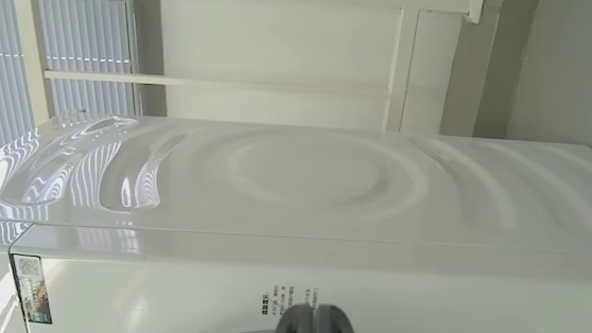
| pixel 470,87 depth | 46.4 in. |
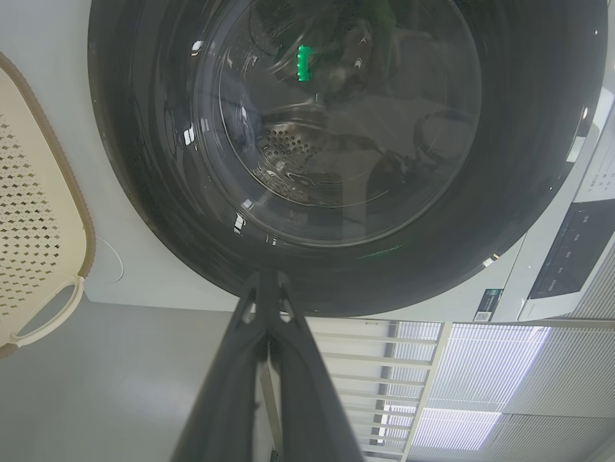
| pixel 45,371 depth | 17.7 in. |
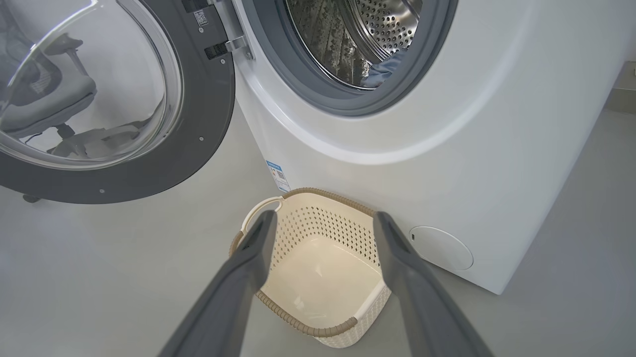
| pixel 349,305 depth | 18.6 in. |
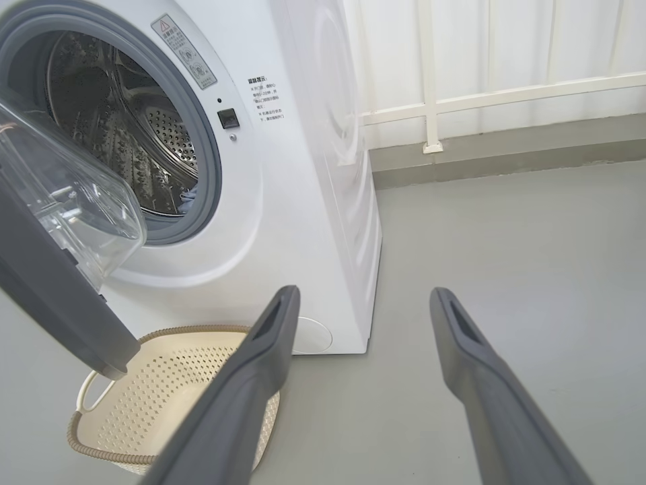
| pixel 223,101 depth | 16.4 in. |
